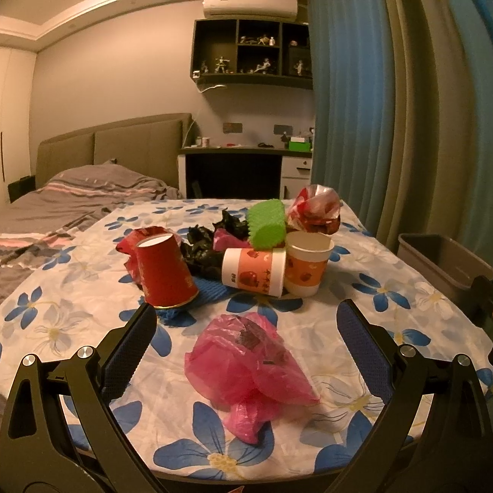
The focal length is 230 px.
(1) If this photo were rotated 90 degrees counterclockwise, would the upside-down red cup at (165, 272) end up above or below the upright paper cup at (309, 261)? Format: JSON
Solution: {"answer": "below"}
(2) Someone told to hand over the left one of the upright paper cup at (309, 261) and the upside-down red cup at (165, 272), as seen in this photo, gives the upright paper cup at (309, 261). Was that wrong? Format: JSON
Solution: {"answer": "yes"}
